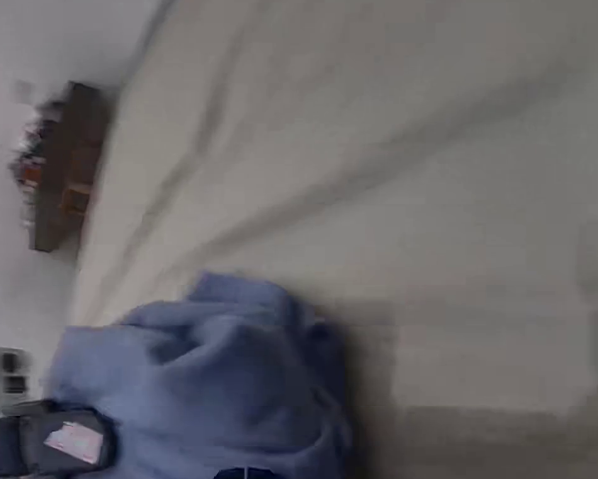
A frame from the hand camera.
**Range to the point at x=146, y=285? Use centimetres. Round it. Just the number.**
35

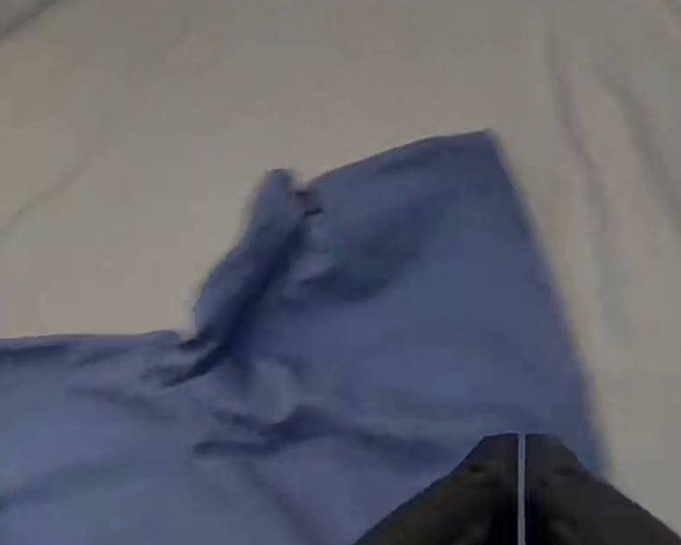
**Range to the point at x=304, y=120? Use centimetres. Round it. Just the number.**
37

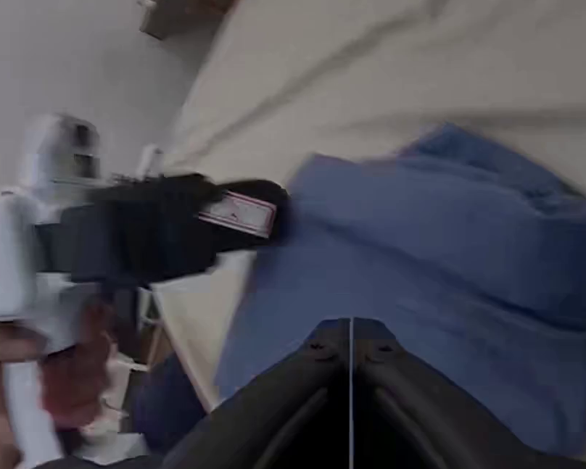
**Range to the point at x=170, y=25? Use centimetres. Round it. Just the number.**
181

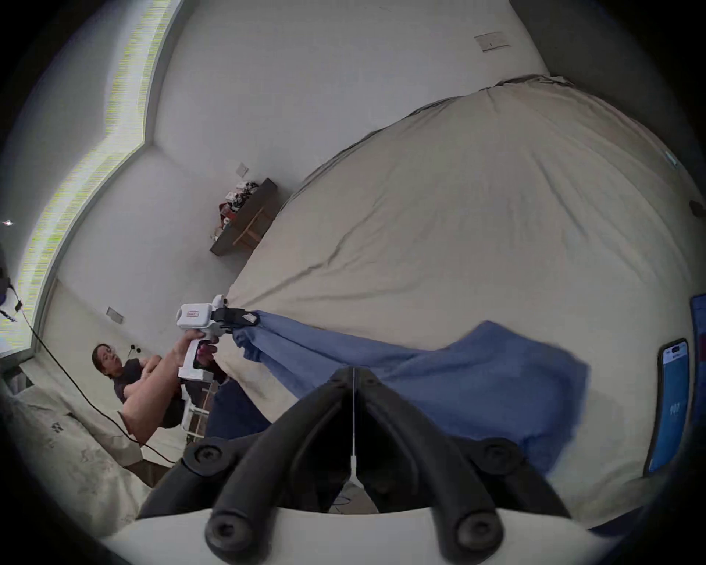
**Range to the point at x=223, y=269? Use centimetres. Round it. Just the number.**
215

